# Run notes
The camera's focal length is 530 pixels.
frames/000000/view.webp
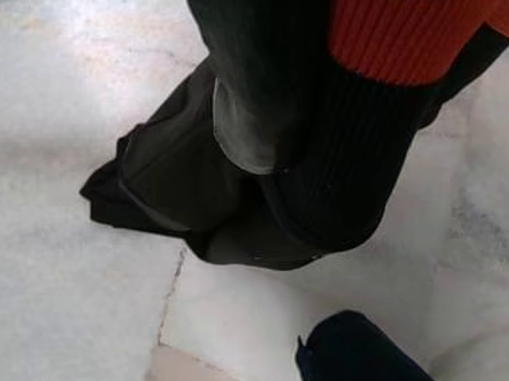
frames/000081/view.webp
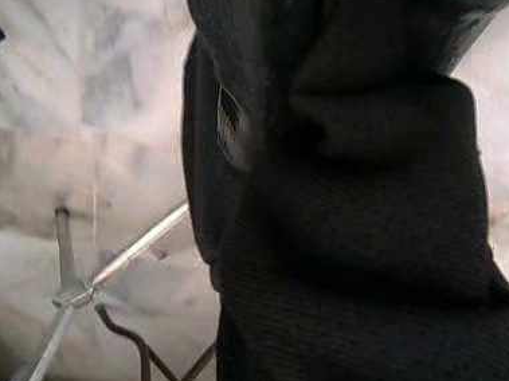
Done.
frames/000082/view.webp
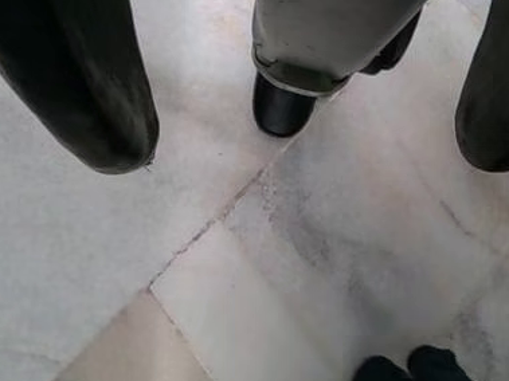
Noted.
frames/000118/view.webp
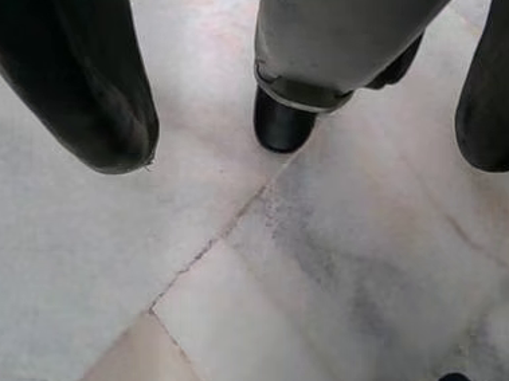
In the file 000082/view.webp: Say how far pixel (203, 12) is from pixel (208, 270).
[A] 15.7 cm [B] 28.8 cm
[B]
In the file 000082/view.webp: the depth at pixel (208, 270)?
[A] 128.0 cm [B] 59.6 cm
[B]
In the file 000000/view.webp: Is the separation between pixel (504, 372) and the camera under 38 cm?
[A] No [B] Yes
[A]
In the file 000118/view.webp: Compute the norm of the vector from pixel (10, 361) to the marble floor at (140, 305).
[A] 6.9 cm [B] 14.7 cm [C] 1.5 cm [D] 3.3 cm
[B]
